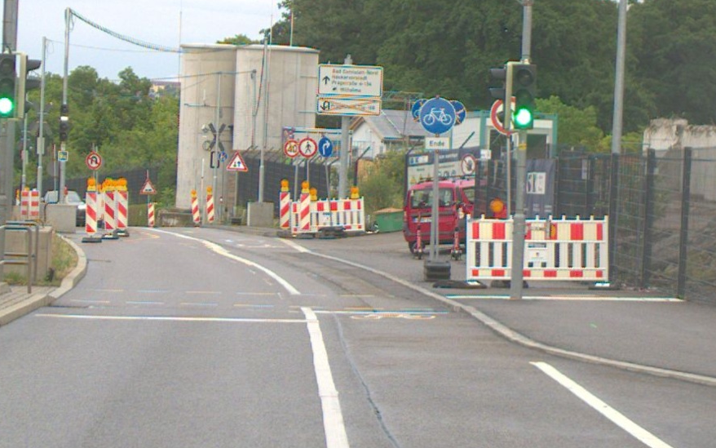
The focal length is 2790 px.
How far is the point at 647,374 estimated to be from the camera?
22614 mm

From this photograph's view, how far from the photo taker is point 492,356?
81.5 ft

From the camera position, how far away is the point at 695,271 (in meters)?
39.6

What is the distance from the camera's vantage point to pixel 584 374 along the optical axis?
74.4 ft

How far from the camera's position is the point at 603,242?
42.5 m

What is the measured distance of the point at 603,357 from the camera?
24.5 meters

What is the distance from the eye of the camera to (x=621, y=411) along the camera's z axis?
62.1 ft

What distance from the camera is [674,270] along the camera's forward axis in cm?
4080
